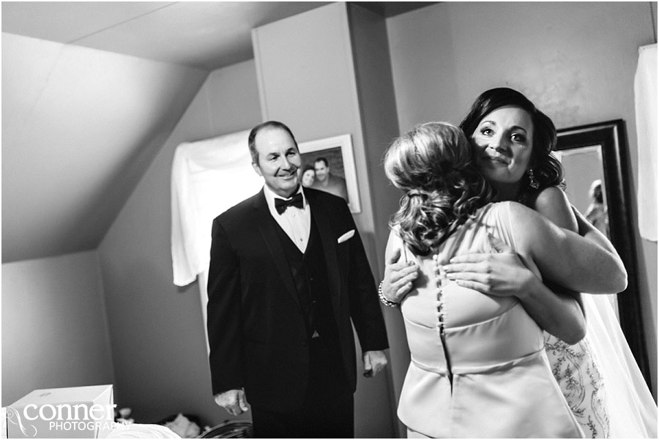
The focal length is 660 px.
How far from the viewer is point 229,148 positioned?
332cm

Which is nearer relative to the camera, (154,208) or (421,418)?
(421,418)

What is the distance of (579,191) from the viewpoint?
2.21 meters

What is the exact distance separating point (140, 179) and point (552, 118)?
2342 mm

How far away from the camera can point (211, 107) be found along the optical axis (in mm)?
3531

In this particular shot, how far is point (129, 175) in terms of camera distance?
371 cm

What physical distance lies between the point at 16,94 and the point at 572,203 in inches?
90.6

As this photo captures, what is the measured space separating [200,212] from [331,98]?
1.05m

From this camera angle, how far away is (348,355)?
2.41m

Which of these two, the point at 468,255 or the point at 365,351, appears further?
the point at 365,351

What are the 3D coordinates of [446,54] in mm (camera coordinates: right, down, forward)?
(442, -627, 2514)

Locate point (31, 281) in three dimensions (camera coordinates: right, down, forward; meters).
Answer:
(-1.60, 0.33, 3.56)

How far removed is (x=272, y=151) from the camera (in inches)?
94.3

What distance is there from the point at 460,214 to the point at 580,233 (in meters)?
0.30

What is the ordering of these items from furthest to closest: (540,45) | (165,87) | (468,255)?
(165,87), (540,45), (468,255)

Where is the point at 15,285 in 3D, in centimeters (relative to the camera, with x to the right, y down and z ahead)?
(-165, 35, 348)

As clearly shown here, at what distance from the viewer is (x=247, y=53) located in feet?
10.8

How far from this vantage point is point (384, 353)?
2.53 meters

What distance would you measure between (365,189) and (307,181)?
23 cm

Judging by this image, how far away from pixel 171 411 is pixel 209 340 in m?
1.47

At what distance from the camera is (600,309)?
187 centimetres

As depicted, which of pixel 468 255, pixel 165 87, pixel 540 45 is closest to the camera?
pixel 468 255

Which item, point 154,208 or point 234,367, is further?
point 154,208
